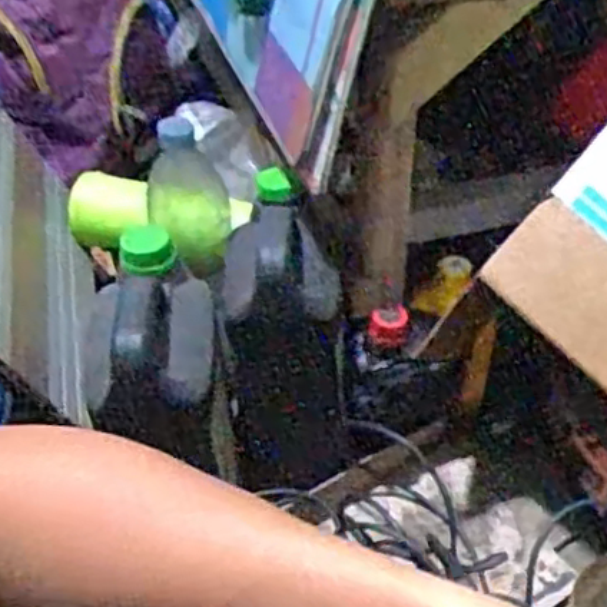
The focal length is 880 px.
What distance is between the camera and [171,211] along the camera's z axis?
97.5cm

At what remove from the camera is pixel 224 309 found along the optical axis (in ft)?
2.981

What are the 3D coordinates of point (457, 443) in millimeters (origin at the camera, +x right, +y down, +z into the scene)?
(175, 159, 980)

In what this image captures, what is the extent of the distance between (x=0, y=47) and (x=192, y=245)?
48.3cm

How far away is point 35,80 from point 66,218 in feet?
0.924

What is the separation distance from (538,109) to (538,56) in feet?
0.281

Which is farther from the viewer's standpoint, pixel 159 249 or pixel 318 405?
pixel 318 405

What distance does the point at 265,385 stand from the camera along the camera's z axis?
965mm

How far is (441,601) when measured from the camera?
11.67 inches

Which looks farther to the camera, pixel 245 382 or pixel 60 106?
pixel 60 106

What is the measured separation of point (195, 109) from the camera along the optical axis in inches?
47.16

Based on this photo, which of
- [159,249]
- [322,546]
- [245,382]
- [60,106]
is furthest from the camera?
[60,106]

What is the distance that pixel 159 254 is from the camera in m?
0.855

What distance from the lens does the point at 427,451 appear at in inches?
39.03

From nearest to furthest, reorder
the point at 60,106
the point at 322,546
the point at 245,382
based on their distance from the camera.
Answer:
the point at 322,546 → the point at 245,382 → the point at 60,106

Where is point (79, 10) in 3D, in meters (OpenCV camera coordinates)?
(-0.288, -0.380, 1.261)

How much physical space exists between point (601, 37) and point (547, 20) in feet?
0.302

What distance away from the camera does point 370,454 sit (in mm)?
998

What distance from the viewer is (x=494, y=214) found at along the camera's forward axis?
3.376 feet

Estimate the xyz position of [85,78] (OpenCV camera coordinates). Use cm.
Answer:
(-27.8, -28.9, 123.9)

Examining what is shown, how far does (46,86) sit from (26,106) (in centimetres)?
4.5
